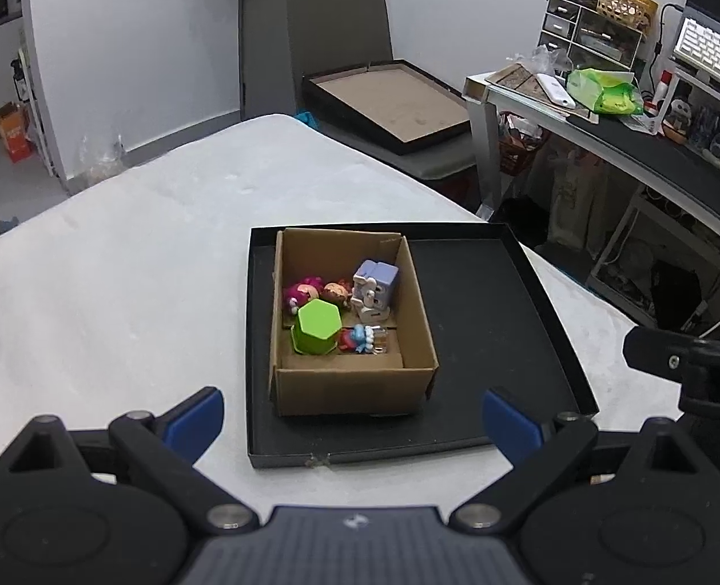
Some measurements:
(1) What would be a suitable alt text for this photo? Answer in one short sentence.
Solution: A two-fingered gripper faces an open carton of small colourful toys on a white-covered table.
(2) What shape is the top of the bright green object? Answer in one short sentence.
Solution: Its top is a hexagon.
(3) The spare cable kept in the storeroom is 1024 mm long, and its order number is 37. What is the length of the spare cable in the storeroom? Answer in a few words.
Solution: 1024 mm
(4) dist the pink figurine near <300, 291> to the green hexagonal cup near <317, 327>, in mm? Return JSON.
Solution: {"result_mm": 62}
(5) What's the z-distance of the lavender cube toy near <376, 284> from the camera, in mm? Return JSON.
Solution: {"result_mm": 476}
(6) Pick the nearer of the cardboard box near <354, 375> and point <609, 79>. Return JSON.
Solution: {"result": "cardboard box near <354, 375>"}
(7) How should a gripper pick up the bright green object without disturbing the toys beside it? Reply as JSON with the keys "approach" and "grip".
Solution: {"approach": "come straight down from above, clear of the walls around it", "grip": "close gently on two opposite sides, then lift straight up"}
